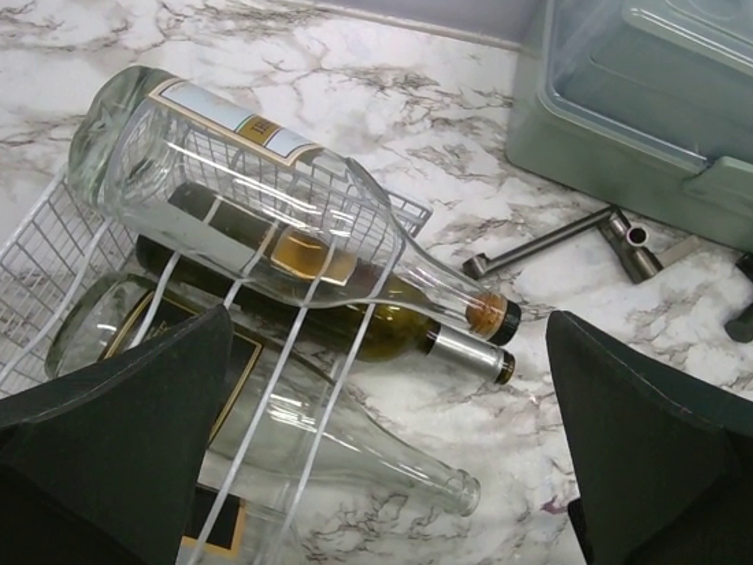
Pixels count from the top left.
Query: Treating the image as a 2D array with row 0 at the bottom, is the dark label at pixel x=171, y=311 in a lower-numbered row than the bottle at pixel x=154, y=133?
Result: yes
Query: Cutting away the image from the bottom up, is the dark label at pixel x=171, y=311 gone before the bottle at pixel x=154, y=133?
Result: yes
